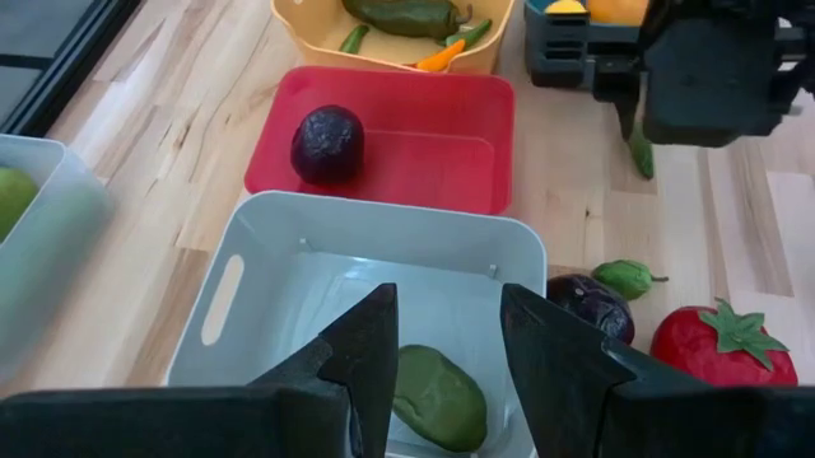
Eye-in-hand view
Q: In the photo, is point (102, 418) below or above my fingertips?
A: Point (102, 418) appears below the fingertips in the photo.
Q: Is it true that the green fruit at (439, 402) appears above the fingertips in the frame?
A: No.
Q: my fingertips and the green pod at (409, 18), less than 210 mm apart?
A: No.
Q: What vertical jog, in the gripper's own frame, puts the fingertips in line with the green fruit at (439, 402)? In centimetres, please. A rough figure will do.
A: It's 11 cm down in the gripper's frame.
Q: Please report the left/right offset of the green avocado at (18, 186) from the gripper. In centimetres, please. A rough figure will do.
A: 34 cm left, more or less.
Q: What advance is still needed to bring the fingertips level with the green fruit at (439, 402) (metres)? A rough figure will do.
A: 0.09 m.
